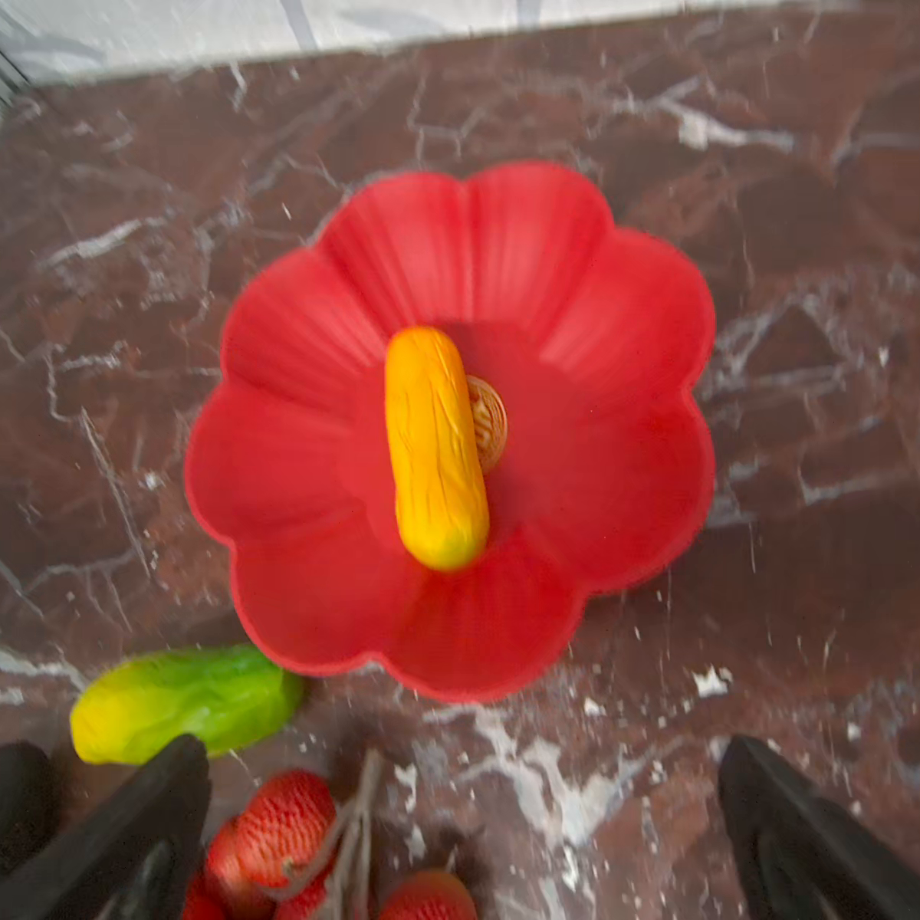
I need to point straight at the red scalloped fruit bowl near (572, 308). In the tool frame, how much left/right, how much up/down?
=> Right: 0.063 m, up: 0.032 m
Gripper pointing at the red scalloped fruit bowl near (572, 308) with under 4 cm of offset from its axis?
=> No
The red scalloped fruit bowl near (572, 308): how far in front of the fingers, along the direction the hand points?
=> 0.217 m
